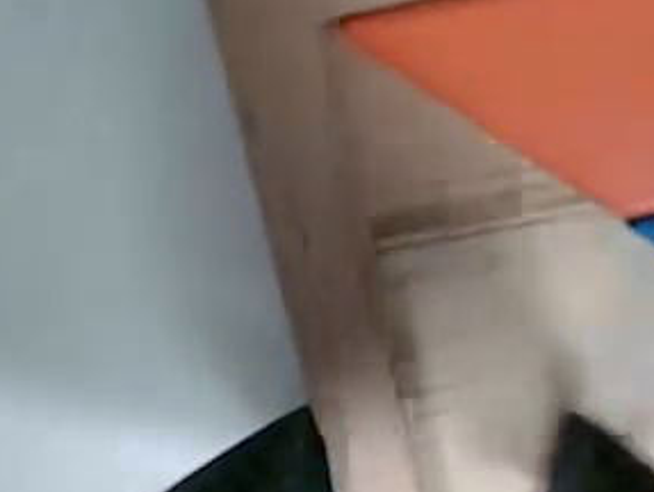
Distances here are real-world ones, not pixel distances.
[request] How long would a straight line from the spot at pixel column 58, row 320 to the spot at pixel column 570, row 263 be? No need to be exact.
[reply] about 2 in
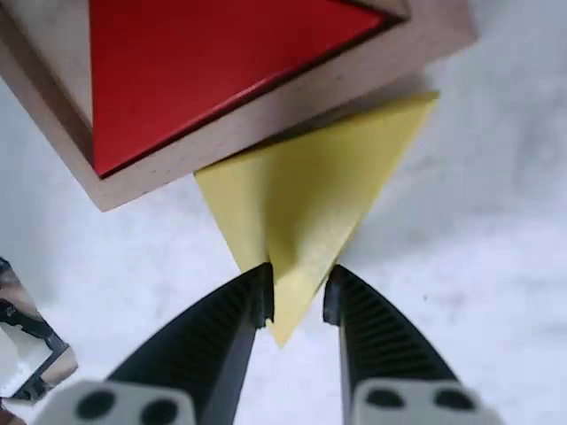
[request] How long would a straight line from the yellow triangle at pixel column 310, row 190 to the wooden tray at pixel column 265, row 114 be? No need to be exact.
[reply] about 1 in
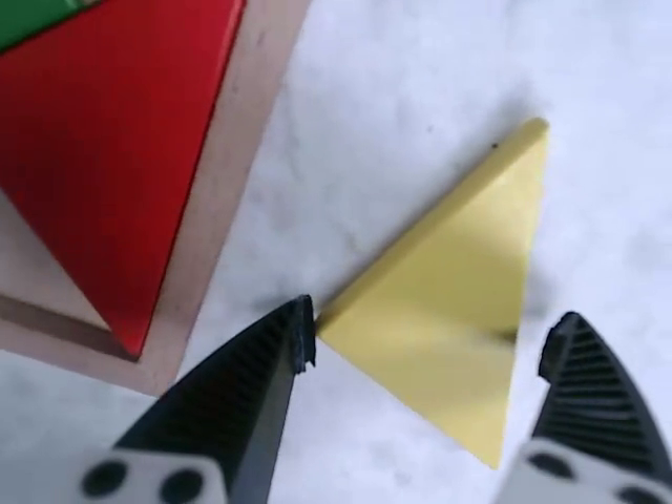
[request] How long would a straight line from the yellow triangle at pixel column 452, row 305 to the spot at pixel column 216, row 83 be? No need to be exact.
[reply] about 3 in
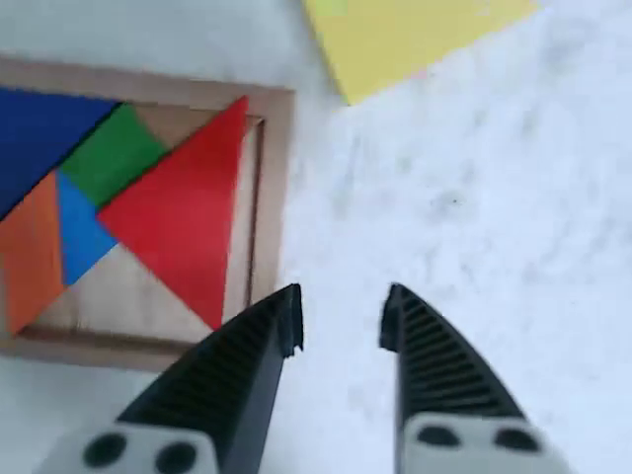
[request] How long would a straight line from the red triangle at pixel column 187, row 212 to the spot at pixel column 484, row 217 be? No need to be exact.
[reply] about 5 in
